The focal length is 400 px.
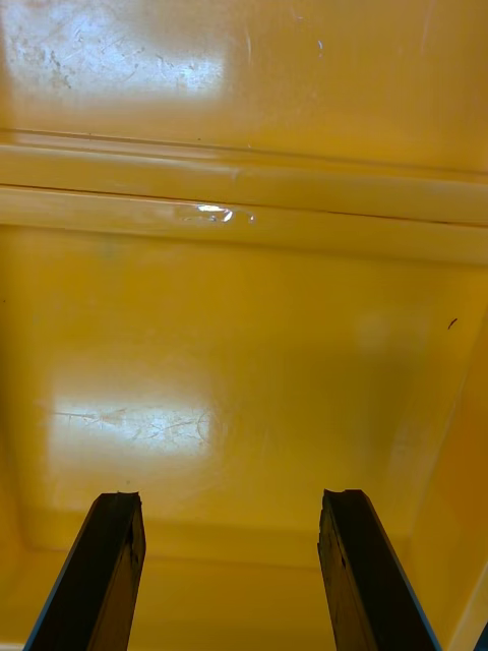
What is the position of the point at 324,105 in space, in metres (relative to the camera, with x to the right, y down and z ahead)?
(0.045, -0.105, 0.197)

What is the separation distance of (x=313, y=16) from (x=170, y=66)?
7.1cm

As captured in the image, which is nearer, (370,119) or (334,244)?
(334,244)

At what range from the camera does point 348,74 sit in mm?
192

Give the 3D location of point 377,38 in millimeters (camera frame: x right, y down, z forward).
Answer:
(68, -131, 186)

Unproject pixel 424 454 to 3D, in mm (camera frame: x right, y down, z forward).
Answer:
(131, 96, 274)

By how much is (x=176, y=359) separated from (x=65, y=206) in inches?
4.84

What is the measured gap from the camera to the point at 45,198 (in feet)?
0.505

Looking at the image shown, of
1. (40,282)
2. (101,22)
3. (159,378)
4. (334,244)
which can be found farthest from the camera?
(159,378)

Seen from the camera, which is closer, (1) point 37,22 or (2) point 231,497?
(1) point 37,22

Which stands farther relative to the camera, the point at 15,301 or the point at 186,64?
the point at 15,301

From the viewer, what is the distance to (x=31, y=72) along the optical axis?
196 mm

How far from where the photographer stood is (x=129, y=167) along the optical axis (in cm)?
14.9

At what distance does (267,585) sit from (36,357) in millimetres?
247

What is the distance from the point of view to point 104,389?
26.1 centimetres

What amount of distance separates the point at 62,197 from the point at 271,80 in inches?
4.60

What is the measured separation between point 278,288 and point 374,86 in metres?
0.112

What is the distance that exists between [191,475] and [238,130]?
8.97 inches

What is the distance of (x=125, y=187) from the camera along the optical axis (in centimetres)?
15.2

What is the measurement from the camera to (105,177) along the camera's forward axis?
0.151 m

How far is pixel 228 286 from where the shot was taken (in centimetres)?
23.3

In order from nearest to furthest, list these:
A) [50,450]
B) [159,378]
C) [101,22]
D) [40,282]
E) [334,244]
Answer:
[334,244] < [101,22] < [40,282] < [159,378] < [50,450]

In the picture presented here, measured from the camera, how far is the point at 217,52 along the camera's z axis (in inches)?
7.50
